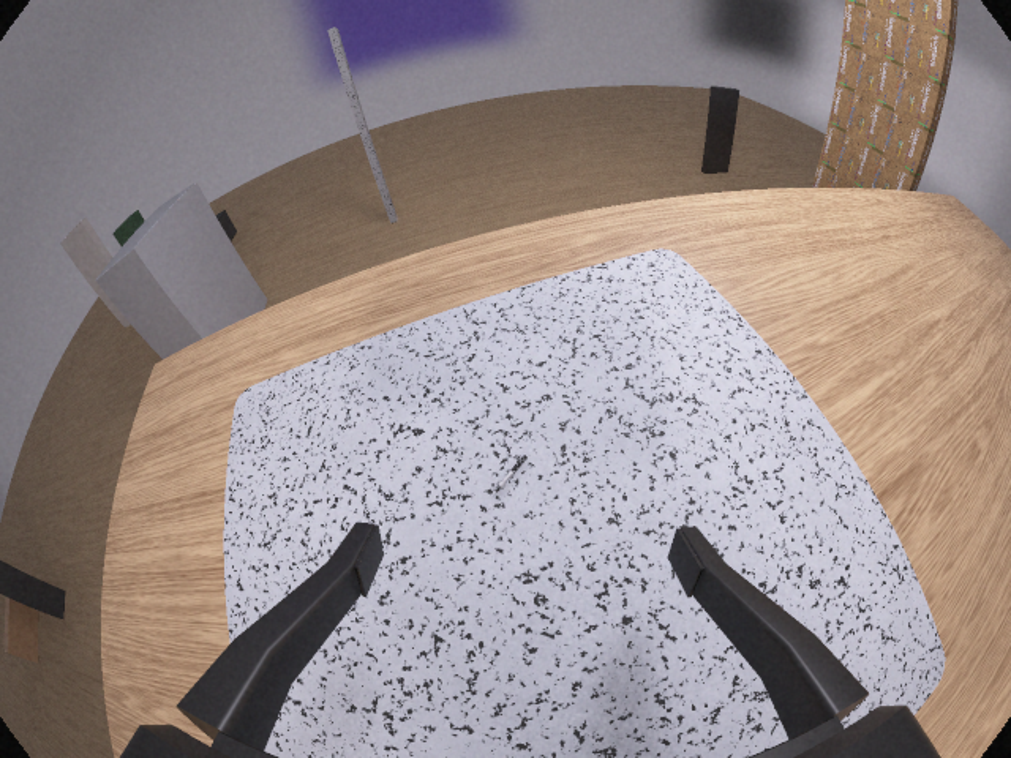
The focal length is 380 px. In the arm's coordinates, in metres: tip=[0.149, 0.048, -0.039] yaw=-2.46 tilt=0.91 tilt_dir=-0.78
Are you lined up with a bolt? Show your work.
Bolt: pixel (511, 472)
Spot straight below the gripper: (538, 569)
Offset right in the picture ≈ -0.014 m
Offset up in the picture ≈ 0.050 m
Picture right, in the arm's axes = (cos(yaw), sin(yaw)) = (cos(-2.46), sin(-2.46)) = (-0.777, -0.630)
Picture up, in the arm's axes = (-sin(yaw), cos(yaw)) = (0.630, -0.777)
Move = offset right × picture right + offset up × picture up = -0.014 × (-0.777, -0.630) + 0.050 × (0.630, -0.777) = (0.042, -0.030) m
New position = tip + move = (0.149, 0.048) + (0.042, -0.030) = (0.191, 0.018) m
Distance to move = √(0.042² + (-0.030)²) = 0.052 m
Lined up (within 0.02 m)? 0.052 ≥ 0.02, so no
